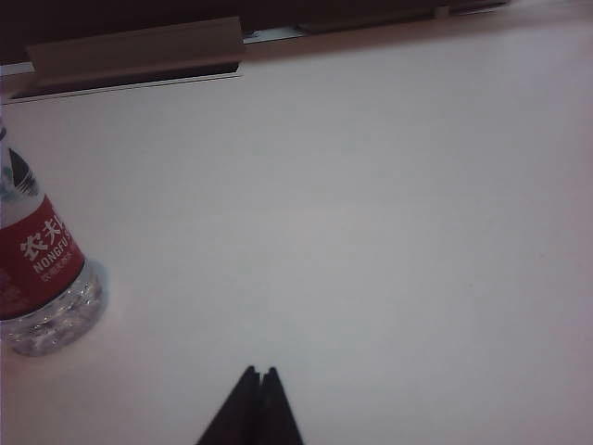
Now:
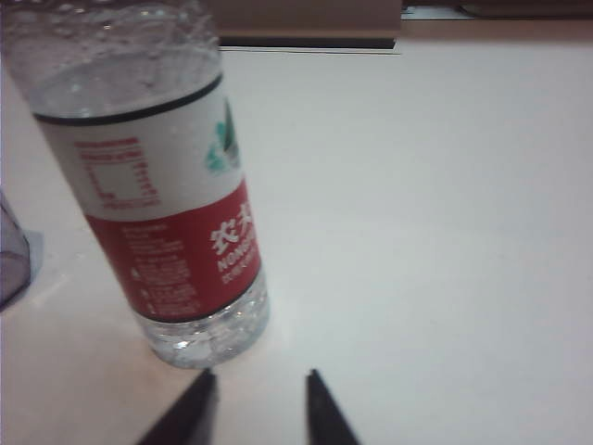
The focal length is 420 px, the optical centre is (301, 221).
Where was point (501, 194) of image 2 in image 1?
[298, 180]
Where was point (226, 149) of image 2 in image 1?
[17, 184]
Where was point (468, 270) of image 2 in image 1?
[264, 240]
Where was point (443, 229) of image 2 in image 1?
[252, 214]
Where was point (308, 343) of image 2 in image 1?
[140, 316]
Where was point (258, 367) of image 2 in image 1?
[100, 341]
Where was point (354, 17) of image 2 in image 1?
[202, 47]
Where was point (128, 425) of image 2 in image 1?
[1, 401]
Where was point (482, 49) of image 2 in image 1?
[307, 63]
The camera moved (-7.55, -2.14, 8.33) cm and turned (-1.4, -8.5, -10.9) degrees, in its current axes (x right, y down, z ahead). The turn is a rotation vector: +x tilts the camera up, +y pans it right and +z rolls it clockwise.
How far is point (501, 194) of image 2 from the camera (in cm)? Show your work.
Same point in image 1: (298, 180)
Lens distortion: small
With the camera's turn undone = (298, 180) rotated by (1.4, 8.5, 10.9) degrees = (369, 175)
Disparity in x = 369 - 501 = -132 px
Pixels from centre = 369 - 301 = 68 px
Depth = (focal length * move right - pixels from centre * move ahead) / disparity = (420 * (-7.55) - 68 * 8.33) / (-132) = (-3171 - 566.44) / (-132) = -3737.44 / (-132) = 28.3 cm
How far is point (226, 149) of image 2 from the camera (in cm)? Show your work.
Same point in image 1: (17, 184)
Lens distortion: small
With the camera's turn undone = (17, 184) rotated by (1.4, 8.5, 10.9) degrees = (111, 134)
Disparity in x = 111 - 226 = -115 px
Pixels from centre = 111 - 301 = -190 px
Depth = (focal length * move right - pixels from centre * move ahead) / disparity = (420 * (-7.55) - (-190) * 8.33) / (-115) = (-3171 - (-1582.7)) / (-115) = -1588.3 / (-115) = 13.8 cm
